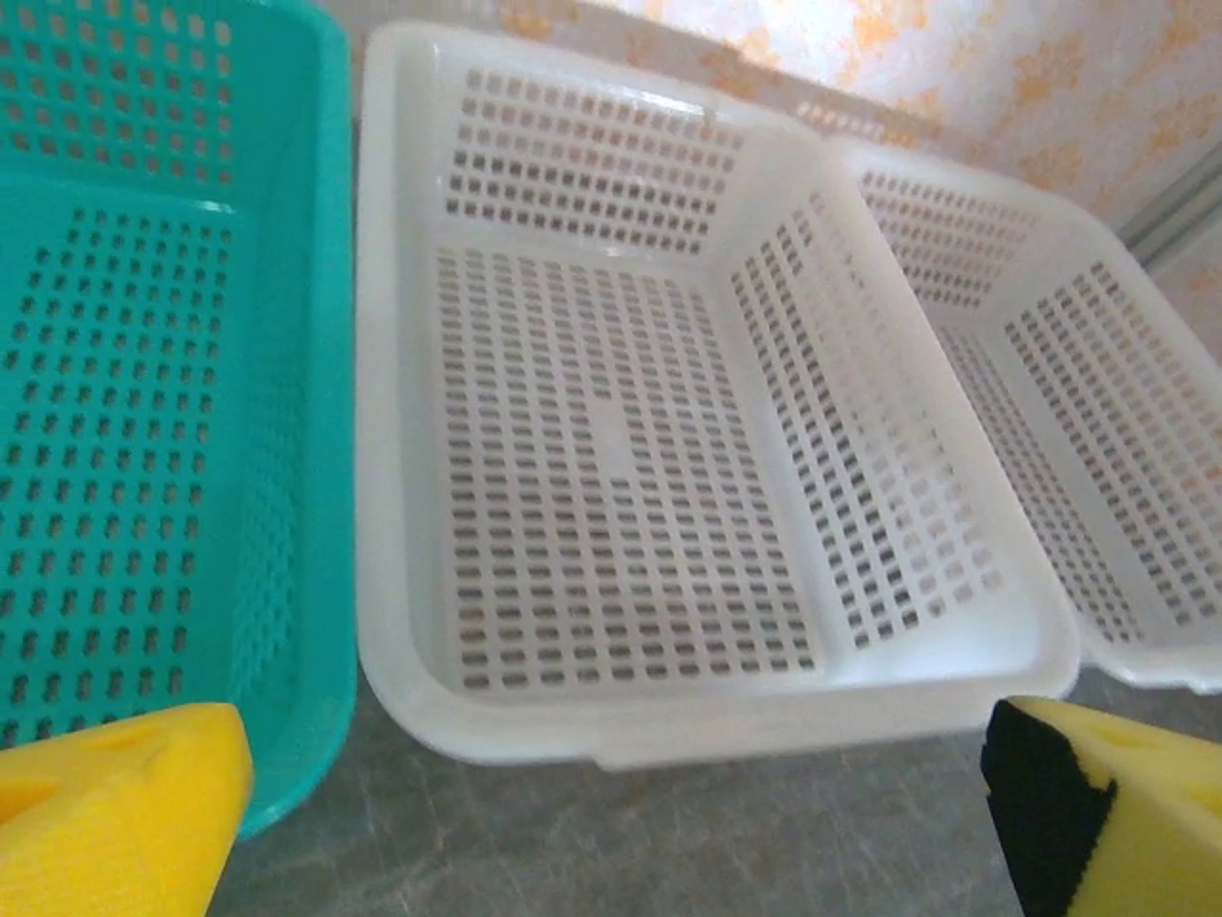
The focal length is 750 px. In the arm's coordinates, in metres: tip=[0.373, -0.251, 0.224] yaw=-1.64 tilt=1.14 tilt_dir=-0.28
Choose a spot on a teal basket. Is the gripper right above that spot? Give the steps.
Teal basket: pixel (176, 138)
Spot straight below the gripper: (367, 912)
Error right in the image ~ -0.154 m
Error up in the image ~ 0.309 m
Image right, in the arm's axes = (cos(yaw), sin(yaw)) = (cos(-1.64), sin(-1.64)) = (-0.069, -0.998)
Image up, in the arm's axes = (-sin(yaw), cos(yaw)) = (0.998, -0.069)
Move = error right * image right + error up * image up = -0.154 * (-0.069, -0.998) + 0.309 * (0.998, -0.069) = (0.319, 0.132) m
New position = tip + move = (0.373, -0.251) + (0.319, 0.132) = (0.692, -0.119) m
Distance to move = sqrt(0.319**2 + 0.132**2) = 0.345 m
Lined up (within 0.02 m)? 0.345 >= 0.02, so no
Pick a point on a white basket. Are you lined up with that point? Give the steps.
White basket: pixel (690, 511)
Spot straight below the gripper: (367, 912)
Error right in the image ~ 0.125 m
Error up in the image ~ 0.180 m
Image right, in the arm's axes = (cos(yaw), sin(yaw)) = (cos(-1.64), sin(-1.64)) = (-0.069, -0.998)
Image up, in the arm's axes = (-sin(yaw), cos(yaw)) = (0.998, -0.069)
Move = error right * image right + error up * image up = 0.125 * (-0.069, -0.998) + 0.180 * (0.998, -0.069) = (0.171, -0.137) m
New position = tip + move = (0.373, -0.251) + (0.171, -0.137) = (0.544, -0.388) m
Distance to move = sqrt(0.171**2 + (-0.137)**2) = 0.219 m
Lined up (within 0.02 m)? 0.219 >= 0.02, so no
